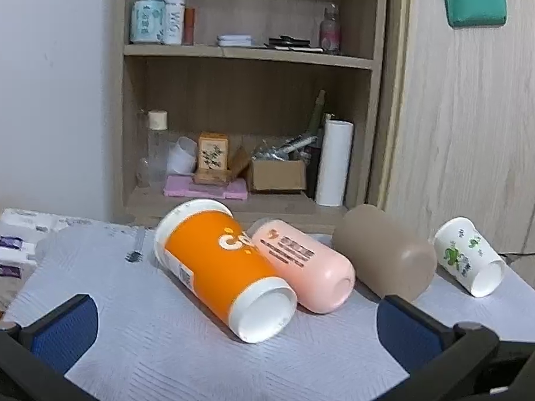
- Could you work out the distance between the pink tumbler seen at (319, 275) and the orange cup seen at (202, 243) (cm)?
- About 10.9 cm
- Quick check: width of the orange cup seen at (202, 243) (cm)?
- About 6.7 cm
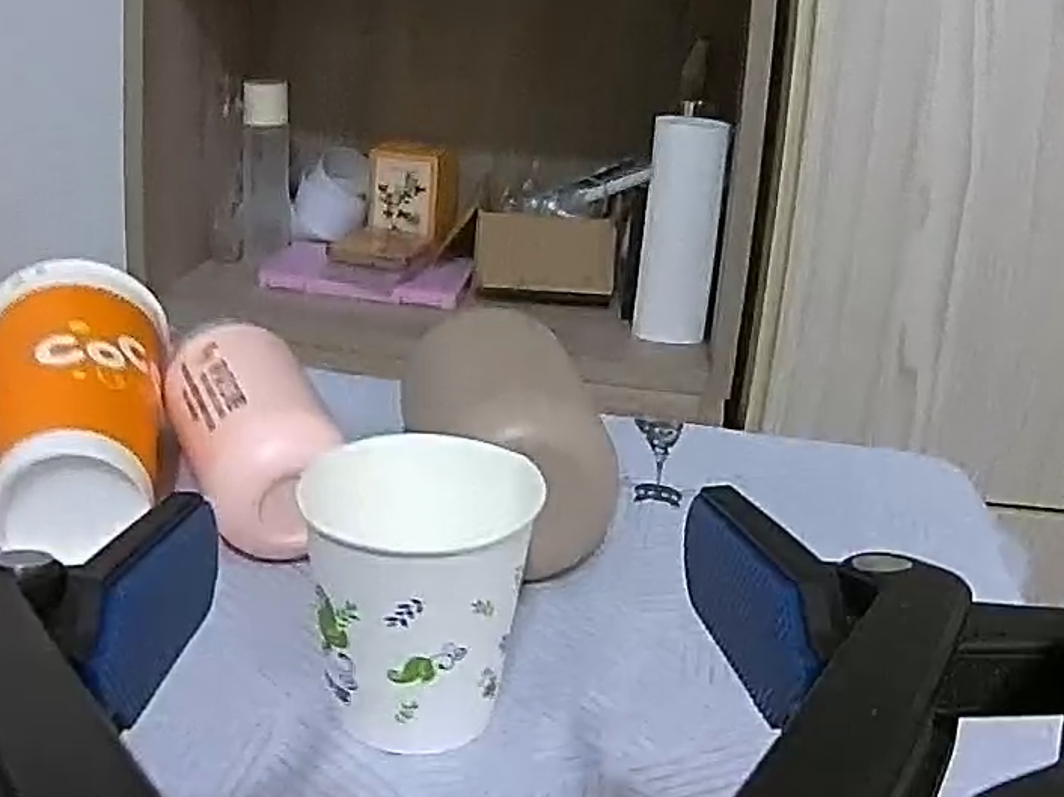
- Could you work out the distance between the orange cup seen at (70, 336) and the pink bottle seen at (246, 412) (cm)?
- About 8.4 cm
- Quick check: width of the paper cup seen at (430, 629) (cm)?
- About 5.7 cm
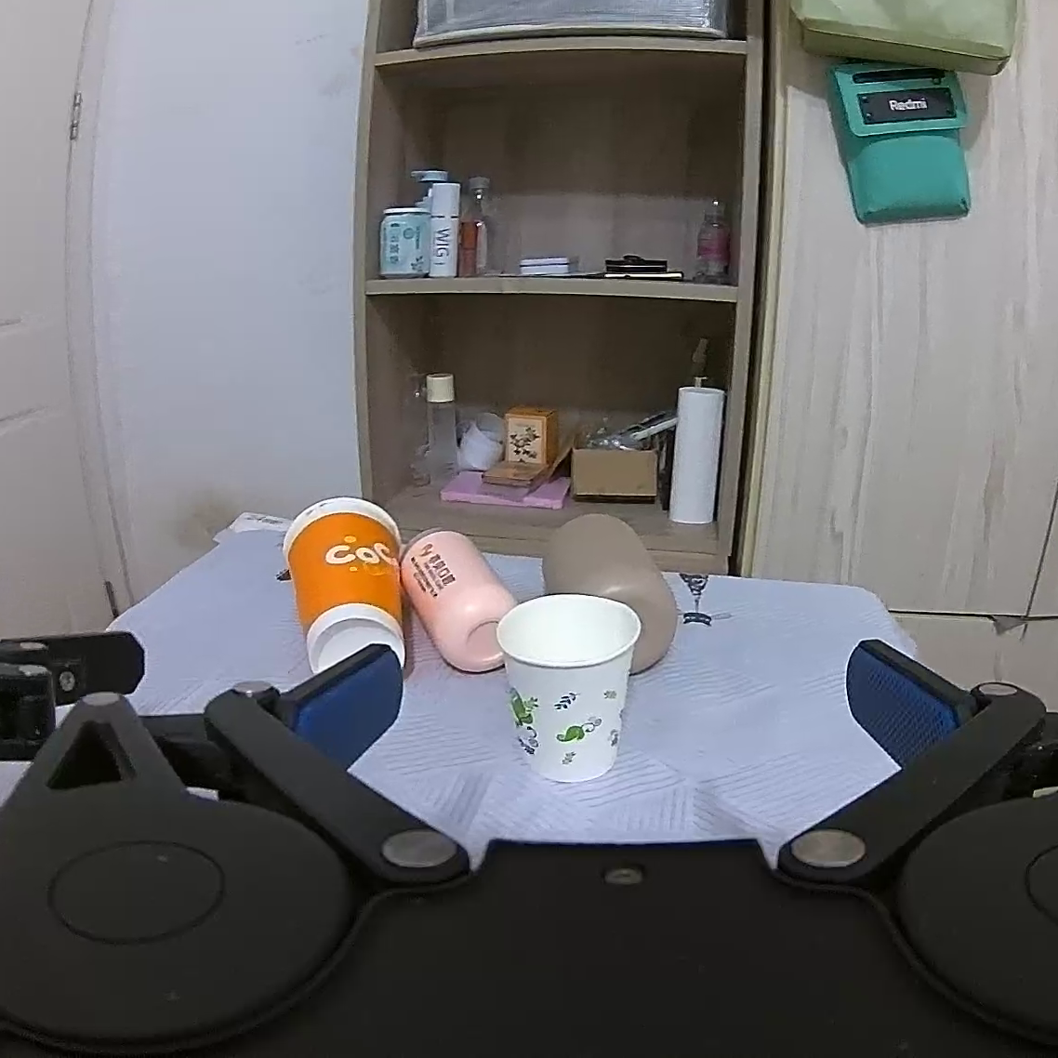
- Could you work out the distance between the pink bottle seen at (456, 594) and the paper cup seen at (565, 707) (cm)?
- About 12.8 cm
